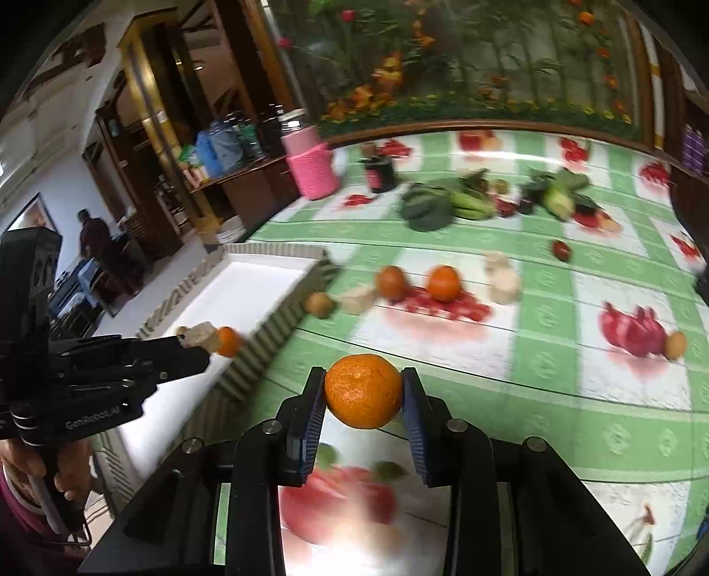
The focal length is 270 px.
[request] gripper aperture needed for the brown fruit located at [392, 285]?
[reply] Looks like 0.028 m.
[request] Compare the brown fruit located at [392, 285] with the orange located at [363, 387]: which one is closer to the camera?
[reply] Should be the orange.
[request] How far is the smaller yellow-brown round fruit located at [318, 305] from me, looking through this camera?
[reply] Around 0.252 m.
[request] Calculate the distance from the orange located at [363, 387] to the smaller yellow-brown round fruit located at [318, 305].
[reply] It's about 0.160 m.
